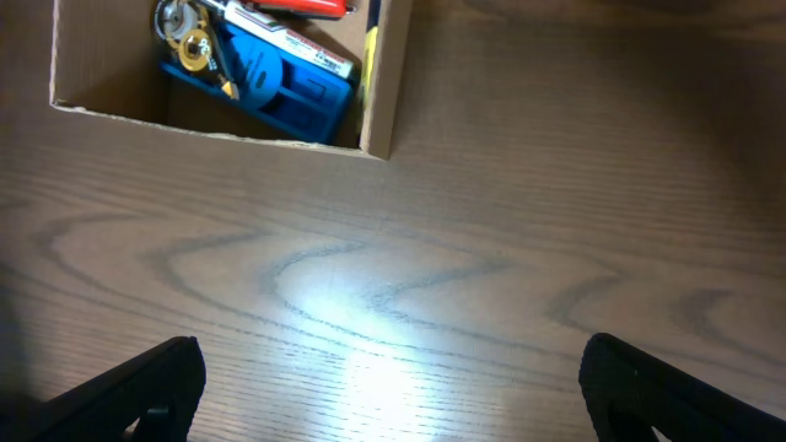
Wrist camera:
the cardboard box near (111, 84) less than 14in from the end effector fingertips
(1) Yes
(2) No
1
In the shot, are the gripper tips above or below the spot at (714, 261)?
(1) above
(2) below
2
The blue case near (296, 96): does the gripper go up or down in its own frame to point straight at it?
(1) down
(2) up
2
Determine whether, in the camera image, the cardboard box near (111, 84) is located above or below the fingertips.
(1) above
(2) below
1
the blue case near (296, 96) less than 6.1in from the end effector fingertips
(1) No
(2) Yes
1
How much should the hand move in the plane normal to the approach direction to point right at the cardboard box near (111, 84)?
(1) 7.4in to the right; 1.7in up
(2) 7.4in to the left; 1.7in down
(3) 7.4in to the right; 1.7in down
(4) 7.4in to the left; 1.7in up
4
